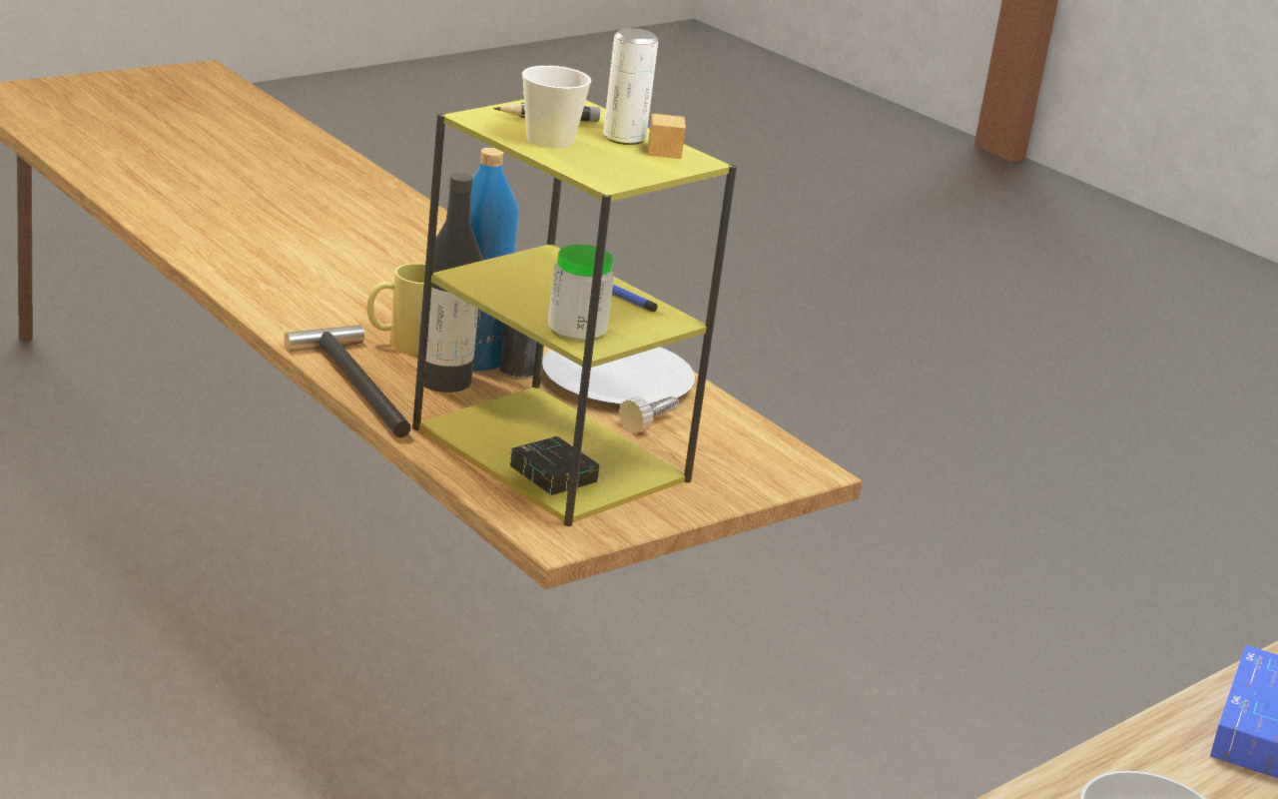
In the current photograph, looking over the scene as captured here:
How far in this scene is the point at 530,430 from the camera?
288.5 cm

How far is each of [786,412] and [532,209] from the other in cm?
114.0

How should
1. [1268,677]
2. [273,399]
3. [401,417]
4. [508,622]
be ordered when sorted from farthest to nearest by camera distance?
1. [273,399]
2. [508,622]
3. [401,417]
4. [1268,677]

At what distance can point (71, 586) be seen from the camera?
11.678 ft

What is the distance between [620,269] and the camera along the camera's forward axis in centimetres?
504.2

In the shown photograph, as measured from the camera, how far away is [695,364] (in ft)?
15.160

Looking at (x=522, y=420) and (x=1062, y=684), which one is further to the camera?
(x=1062, y=684)

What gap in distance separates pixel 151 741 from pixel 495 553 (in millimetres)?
801

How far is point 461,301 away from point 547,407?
18.6 cm

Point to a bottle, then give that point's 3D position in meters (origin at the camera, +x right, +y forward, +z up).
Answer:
(446, 308), at (-0.259, 2.922, 0.123)

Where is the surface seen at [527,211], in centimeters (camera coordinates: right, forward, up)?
(-27.2, 530.2, 46.0)

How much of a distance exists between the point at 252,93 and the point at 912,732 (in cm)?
167.0

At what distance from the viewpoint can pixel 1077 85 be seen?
5933 millimetres

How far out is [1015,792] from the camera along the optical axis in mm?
2032

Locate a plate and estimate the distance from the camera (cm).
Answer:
(626, 376), 308.2 cm

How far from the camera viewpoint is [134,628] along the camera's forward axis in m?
3.471

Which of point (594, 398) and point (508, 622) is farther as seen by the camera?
point (508, 622)

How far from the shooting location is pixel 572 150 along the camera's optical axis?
262.1cm

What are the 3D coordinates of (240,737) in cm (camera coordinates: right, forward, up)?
(-59.7, 324.4, -50.5)
